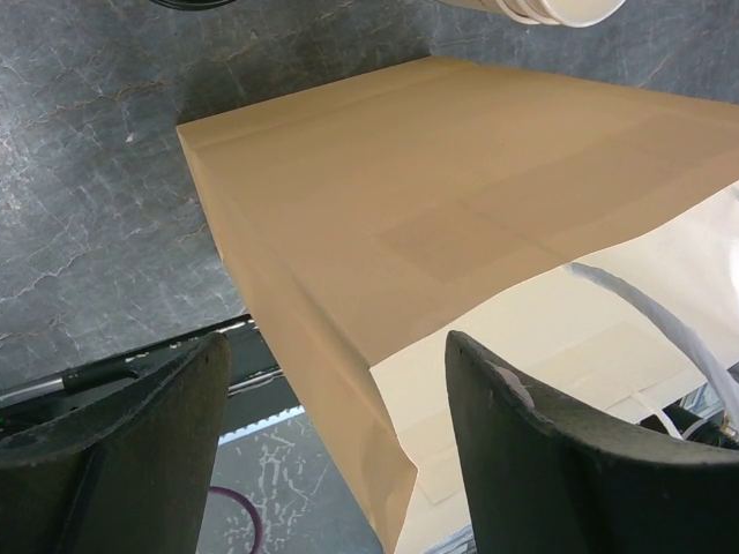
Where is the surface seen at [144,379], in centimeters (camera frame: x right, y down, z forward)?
(-4.6, 2.1, 9.9)

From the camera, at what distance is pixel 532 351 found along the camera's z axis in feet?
0.816

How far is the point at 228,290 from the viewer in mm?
403

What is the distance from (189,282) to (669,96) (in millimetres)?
328

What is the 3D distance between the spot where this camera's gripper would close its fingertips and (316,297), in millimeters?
14

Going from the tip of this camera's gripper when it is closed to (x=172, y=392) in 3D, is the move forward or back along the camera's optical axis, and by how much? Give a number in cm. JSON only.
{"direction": "back", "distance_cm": 5.3}

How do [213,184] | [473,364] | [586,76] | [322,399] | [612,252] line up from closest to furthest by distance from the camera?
[473,364] → [612,252] → [322,399] → [213,184] → [586,76]

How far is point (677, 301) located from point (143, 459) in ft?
0.863

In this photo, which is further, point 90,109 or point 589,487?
point 90,109

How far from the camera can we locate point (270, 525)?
558 millimetres

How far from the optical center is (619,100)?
24.5 cm

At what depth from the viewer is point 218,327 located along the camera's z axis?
415 millimetres

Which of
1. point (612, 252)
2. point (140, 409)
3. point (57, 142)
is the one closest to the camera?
point (140, 409)

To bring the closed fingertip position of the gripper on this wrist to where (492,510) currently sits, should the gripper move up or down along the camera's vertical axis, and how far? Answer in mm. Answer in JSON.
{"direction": "down", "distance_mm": 29}

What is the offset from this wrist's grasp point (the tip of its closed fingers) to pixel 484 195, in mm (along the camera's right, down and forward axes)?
(53, -49, 38)

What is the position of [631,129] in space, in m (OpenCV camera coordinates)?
(0.110, -0.062, 0.217)

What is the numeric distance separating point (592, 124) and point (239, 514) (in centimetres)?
50.1

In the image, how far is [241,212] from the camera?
0.208m

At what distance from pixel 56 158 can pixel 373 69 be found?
23.0 centimetres

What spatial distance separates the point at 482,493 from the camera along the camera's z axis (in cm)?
11.2

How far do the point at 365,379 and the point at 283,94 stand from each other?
0.277m

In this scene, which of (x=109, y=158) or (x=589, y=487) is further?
(x=109, y=158)

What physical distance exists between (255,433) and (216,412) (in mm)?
379

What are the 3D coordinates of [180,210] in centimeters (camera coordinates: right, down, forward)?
(-13.8, -4.8, 35.5)

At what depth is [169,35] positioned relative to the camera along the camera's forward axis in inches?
11.93

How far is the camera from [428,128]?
0.247m

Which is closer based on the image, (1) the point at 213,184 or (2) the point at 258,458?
(1) the point at 213,184
